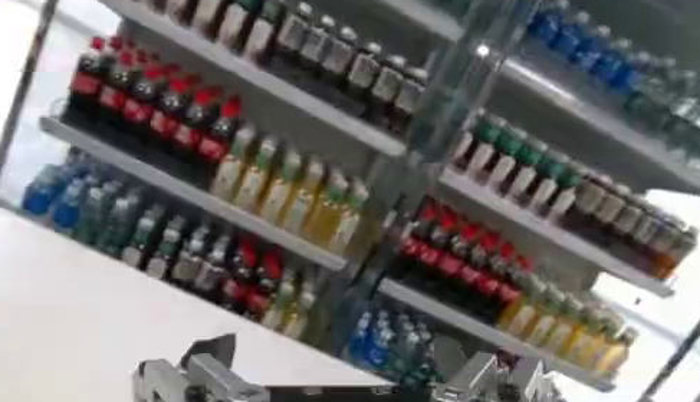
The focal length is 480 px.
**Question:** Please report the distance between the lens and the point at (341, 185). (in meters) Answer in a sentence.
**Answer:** The z-distance from the camera to the point at (341, 185) is 1.35 meters.

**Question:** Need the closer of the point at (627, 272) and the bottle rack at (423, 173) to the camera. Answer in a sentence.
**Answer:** Of the bottle rack at (423, 173) and the point at (627, 272), the one nearer the lens is the bottle rack at (423, 173).

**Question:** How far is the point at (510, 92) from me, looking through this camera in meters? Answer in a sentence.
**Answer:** The point at (510, 92) sits 1.60 meters from the camera.

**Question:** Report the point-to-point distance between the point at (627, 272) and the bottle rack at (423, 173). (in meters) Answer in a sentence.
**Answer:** The straight-line distance between the point at (627, 272) and the bottle rack at (423, 173) is 0.81 meters.

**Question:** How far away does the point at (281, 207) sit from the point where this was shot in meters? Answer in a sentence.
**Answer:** From the look of it, the point at (281, 207) is 1.32 meters from the camera.

